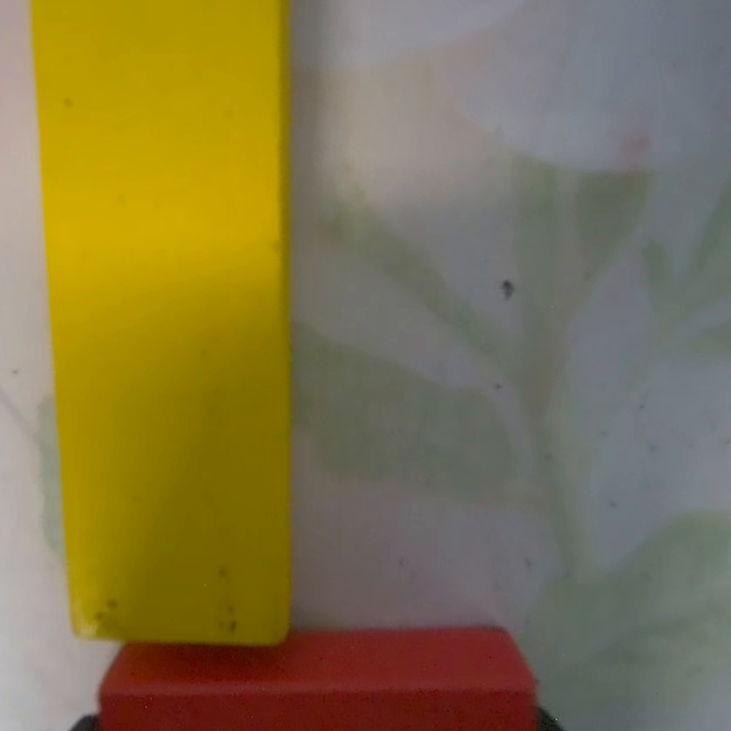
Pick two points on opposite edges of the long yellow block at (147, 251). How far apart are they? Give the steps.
True size ~ 3.0 cm
Endpoints: (46, 253), (289, 249)
Size in pixels = sqrt((289 - 46)**2 + (253 - 249)**2) = 243 px
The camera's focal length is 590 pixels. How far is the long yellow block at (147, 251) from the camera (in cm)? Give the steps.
Distance = focal length * true size / size in pixels = 590 * 3.0 / 243 = 7.3 cm
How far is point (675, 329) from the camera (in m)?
0.08
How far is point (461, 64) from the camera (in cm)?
8.0
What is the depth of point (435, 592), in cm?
9.2
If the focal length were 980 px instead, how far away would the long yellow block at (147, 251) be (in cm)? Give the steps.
Distance = focal length * true size / size in pixels = 980 * 3.0 / 243 = 12.1 cm
